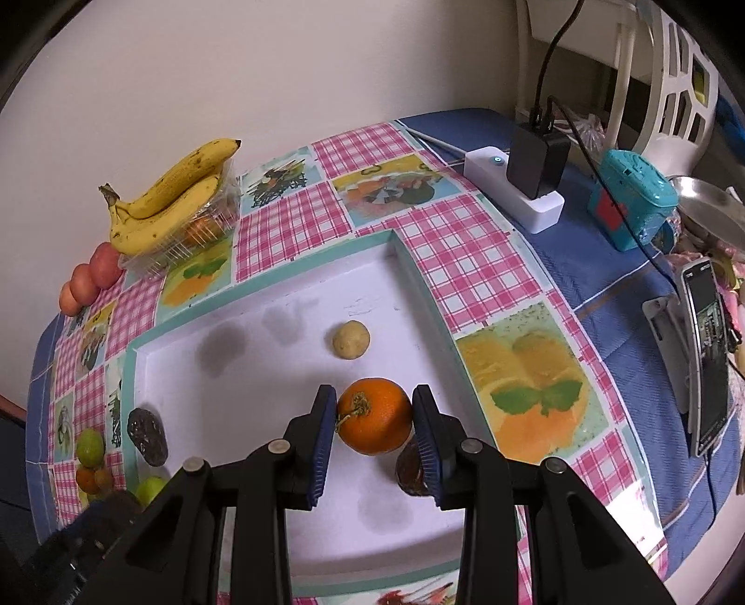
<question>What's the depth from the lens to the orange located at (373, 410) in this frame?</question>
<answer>about 11 cm</answer>
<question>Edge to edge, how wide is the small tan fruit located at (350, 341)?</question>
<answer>about 3 cm</answer>
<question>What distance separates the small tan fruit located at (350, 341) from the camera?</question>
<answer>about 18 cm</answer>
